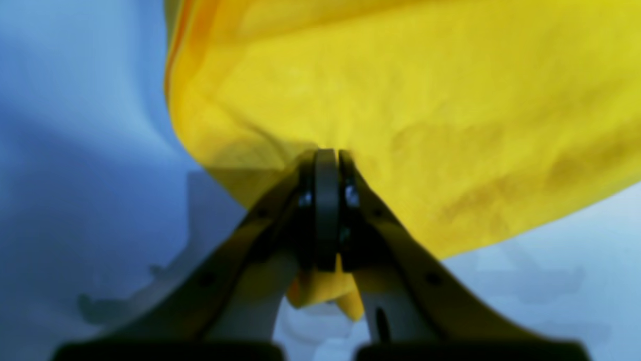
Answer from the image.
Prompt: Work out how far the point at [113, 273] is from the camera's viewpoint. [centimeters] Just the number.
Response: 14.8

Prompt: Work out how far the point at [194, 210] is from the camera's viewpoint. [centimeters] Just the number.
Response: 13.7

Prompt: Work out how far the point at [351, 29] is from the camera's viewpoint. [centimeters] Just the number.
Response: 12.8

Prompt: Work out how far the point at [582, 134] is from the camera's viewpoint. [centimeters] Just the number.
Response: 13.2

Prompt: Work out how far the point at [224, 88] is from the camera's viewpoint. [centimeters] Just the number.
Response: 13.0

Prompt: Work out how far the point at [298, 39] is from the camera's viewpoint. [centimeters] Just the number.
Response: 12.8

